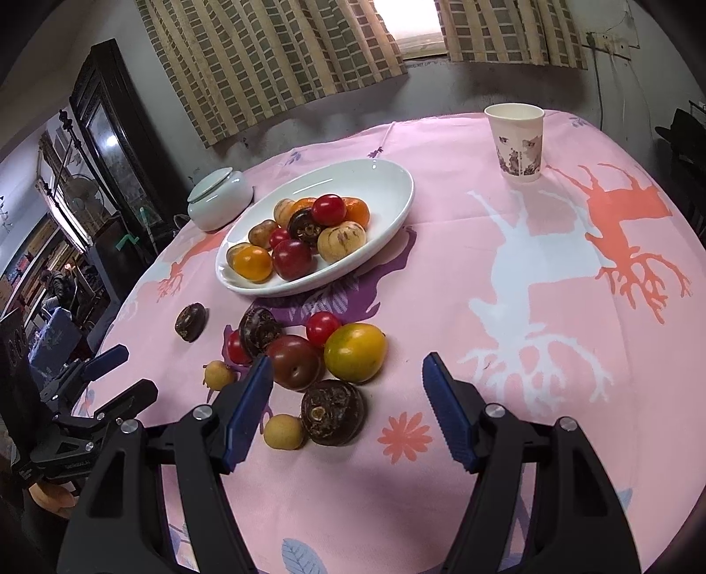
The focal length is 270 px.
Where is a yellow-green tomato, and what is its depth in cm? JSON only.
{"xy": [355, 351], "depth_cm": 16.2}
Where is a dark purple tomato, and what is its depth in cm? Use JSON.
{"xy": [294, 362], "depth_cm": 17.3}
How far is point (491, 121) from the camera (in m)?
0.223
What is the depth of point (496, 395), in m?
0.137
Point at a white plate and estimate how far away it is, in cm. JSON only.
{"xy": [397, 186], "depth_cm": 29.6}
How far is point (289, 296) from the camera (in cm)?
26.4
